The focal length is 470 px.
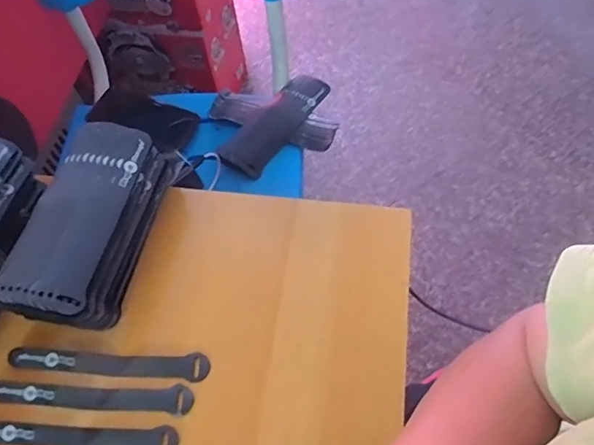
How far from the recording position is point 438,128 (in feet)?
4.133

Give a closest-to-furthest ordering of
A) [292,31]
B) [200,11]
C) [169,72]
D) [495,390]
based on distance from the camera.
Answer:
[495,390] < [200,11] < [169,72] < [292,31]

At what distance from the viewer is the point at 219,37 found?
116.7 centimetres

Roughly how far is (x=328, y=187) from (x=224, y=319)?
2.340 feet

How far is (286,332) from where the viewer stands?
1.547 feet

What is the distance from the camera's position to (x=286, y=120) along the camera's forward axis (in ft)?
2.317

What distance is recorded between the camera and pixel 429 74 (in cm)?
139.3

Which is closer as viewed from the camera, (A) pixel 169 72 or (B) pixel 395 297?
(B) pixel 395 297

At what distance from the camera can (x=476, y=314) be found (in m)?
1.053

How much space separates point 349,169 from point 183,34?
49.9 cm

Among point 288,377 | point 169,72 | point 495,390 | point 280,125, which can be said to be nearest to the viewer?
point 495,390

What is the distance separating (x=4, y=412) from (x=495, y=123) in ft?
4.246

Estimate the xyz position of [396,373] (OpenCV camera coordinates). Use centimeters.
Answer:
(9.4, 14.4, 44.6)

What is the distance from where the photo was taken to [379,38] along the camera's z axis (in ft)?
4.781

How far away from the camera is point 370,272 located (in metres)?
0.488

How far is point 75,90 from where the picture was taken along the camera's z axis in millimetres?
860

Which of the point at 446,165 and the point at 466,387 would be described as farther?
the point at 446,165

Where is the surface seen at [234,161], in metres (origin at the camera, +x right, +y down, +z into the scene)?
(-0.089, -0.086, 0.664)

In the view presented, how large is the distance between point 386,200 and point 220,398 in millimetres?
757

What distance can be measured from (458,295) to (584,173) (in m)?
0.556

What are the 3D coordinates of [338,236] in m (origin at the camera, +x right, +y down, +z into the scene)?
(0.045, 0.015, 0.507)

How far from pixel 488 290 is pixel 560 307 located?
844 millimetres

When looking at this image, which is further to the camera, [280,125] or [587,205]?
[587,205]
